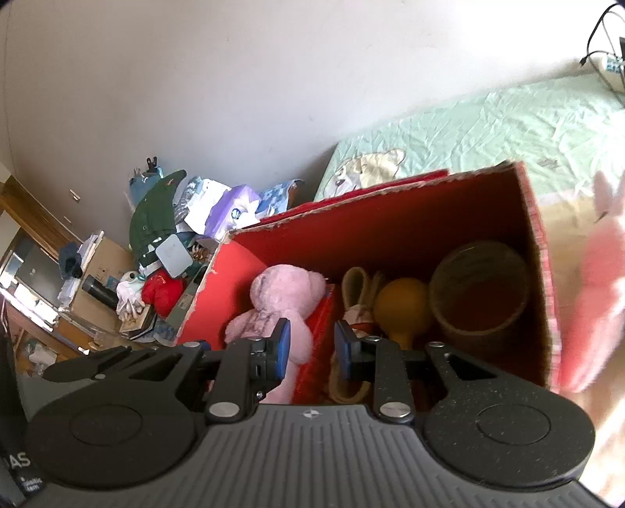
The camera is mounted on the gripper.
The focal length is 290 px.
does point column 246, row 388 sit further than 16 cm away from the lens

no

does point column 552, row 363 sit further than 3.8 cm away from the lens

yes

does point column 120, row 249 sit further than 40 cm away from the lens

yes

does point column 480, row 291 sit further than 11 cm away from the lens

yes

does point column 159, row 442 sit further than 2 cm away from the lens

yes

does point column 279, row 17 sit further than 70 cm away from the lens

no

